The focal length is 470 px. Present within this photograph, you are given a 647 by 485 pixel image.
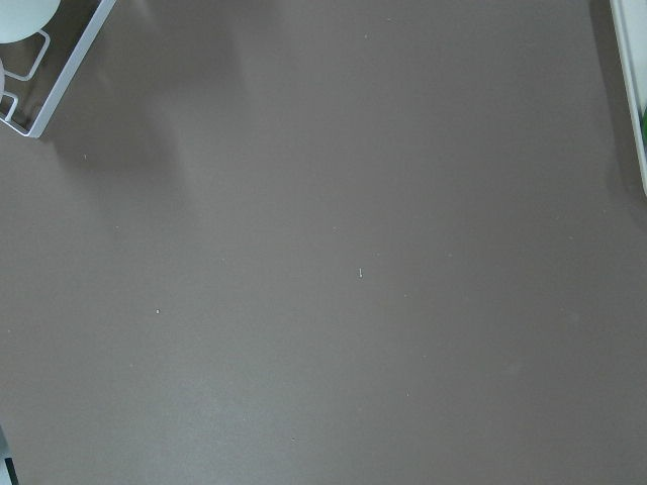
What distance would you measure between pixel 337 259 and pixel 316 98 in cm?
13.2

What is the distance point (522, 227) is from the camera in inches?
14.83

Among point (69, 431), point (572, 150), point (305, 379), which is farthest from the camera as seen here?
point (69, 431)

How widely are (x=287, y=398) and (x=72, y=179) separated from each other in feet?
0.879

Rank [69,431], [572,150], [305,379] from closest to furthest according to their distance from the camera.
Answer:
[572,150]
[305,379]
[69,431]

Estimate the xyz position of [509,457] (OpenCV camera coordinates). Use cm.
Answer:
(15.7, 18.0, 39.8)

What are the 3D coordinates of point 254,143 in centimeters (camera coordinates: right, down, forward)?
(-5.8, -8.4, 39.0)

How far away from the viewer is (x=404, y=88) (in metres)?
0.374

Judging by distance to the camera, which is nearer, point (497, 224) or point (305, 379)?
point (497, 224)

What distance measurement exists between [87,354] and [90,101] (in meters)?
0.223

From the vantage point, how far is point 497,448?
398 millimetres

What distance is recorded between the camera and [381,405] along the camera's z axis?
404mm

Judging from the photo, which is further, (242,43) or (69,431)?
(69,431)

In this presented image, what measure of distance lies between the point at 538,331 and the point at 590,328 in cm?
4.1

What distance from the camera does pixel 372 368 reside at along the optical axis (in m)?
0.401

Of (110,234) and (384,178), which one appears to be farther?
(110,234)

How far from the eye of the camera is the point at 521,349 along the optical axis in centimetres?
38.7

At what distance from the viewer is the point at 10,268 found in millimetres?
423

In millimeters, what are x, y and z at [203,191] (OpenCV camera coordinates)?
(-102, -46, 399)

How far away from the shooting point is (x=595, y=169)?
1.203 ft

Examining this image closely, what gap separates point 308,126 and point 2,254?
0.982 ft

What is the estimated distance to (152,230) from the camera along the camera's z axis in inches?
16.02

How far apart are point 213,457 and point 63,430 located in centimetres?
14.5
